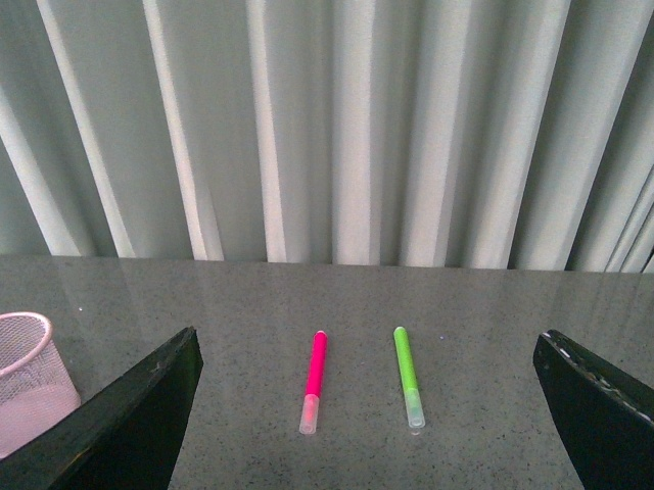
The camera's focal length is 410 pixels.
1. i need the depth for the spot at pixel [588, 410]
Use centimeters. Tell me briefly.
Seen from the camera, the spot at pixel [588, 410] lies at a depth of 8.0 centimetres.
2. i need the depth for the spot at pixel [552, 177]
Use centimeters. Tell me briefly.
Seen from the camera, the spot at pixel [552, 177] lies at a depth of 57.4 centimetres.
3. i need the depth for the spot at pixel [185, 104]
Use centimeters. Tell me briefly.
Seen from the camera, the spot at pixel [185, 104] lies at a depth of 54.4 centimetres.
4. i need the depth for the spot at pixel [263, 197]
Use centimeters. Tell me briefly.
Seen from the camera, the spot at pixel [263, 197] lies at a depth of 62.3 centimetres.
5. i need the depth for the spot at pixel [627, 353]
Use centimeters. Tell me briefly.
Seen from the camera, the spot at pixel [627, 353] lies at a depth of 47.8 centimetres.
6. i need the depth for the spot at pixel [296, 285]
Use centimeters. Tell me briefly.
Seen from the camera, the spot at pixel [296, 285] lies at a depth of 61.2 centimetres.
